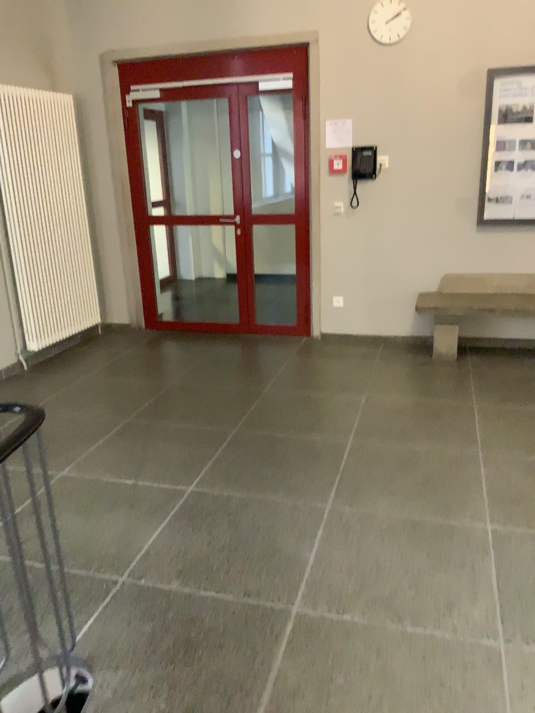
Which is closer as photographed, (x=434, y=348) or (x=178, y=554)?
(x=178, y=554)

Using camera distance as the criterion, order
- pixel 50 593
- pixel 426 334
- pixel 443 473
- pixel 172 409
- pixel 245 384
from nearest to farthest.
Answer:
pixel 50 593
pixel 443 473
pixel 172 409
pixel 245 384
pixel 426 334

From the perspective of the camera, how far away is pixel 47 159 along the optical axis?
485cm

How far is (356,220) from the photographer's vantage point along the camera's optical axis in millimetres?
4914

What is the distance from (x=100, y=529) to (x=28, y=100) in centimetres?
348

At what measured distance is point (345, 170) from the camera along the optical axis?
4.76 m

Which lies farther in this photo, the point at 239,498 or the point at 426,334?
the point at 426,334

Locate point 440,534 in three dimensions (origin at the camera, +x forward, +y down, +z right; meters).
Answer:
(2.49, 0.78, 0.73)

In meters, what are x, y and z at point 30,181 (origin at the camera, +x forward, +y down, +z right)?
(4.64, -1.31, -1.84)

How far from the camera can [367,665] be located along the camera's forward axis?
1861 mm

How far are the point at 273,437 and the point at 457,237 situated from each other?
2.40 m

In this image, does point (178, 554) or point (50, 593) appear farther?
point (178, 554)

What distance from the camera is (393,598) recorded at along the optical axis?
2.13 m

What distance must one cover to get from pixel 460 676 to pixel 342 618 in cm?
41

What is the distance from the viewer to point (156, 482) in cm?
299

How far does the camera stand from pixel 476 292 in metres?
4.72

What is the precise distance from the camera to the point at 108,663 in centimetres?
191

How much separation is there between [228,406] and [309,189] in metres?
2.07

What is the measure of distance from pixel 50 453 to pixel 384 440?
6.13ft

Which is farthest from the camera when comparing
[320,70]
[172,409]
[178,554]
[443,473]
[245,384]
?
[320,70]

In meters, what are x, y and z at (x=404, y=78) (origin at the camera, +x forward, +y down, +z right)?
(4.52, -2.06, 1.05)

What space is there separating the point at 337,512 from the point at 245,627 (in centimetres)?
79

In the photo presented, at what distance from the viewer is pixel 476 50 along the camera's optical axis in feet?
14.2
